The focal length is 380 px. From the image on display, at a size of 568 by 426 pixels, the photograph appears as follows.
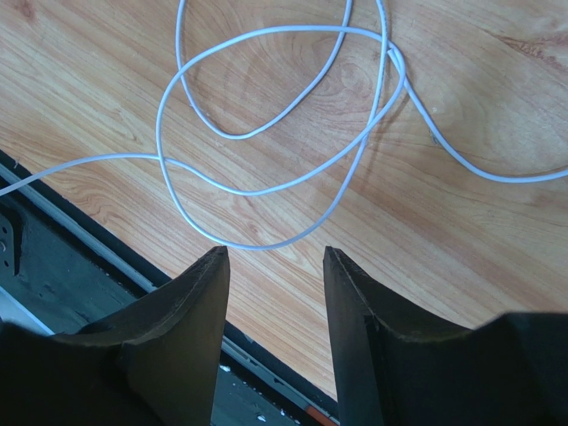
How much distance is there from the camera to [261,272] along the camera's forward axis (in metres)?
0.214

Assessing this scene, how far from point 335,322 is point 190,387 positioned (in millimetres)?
47

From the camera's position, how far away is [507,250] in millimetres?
152

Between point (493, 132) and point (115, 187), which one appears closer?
point (493, 132)

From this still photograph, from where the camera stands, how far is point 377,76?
0.149 metres

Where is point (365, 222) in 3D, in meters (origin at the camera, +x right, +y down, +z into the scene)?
(0.037, 0.004, 0.175)

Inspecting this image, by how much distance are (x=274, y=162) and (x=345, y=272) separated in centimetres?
8.6

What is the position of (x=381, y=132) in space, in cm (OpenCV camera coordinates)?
(4.0, -3.3, 15.6)

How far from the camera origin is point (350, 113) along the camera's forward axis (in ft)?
0.521

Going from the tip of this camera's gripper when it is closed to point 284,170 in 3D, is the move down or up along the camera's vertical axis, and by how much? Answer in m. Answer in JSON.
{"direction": "up", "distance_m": 0.037}

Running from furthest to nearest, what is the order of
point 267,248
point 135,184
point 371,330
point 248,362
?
point 248,362 → point 135,184 → point 267,248 → point 371,330

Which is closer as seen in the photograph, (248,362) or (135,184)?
(135,184)

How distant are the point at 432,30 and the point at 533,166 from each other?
0.198ft

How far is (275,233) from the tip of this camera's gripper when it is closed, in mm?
51

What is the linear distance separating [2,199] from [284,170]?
267 mm

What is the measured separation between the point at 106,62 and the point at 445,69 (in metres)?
0.173

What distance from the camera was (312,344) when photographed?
0.717 ft

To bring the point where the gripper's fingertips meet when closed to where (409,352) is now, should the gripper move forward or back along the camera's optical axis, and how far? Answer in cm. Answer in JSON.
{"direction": "back", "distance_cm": 9.9}

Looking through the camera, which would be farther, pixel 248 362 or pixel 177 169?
pixel 248 362

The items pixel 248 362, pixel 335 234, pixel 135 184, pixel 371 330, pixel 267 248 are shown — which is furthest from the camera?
pixel 248 362

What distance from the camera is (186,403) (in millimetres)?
81

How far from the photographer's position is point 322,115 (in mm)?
164

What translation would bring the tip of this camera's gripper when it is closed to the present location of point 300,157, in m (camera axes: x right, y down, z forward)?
(0.011, -0.042, 0.027)

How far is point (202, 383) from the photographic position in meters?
0.098

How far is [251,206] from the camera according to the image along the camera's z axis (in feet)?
0.655

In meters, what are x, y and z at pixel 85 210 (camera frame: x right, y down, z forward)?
(-0.140, -0.002, 0.266)

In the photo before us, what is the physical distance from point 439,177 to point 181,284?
0.354 feet
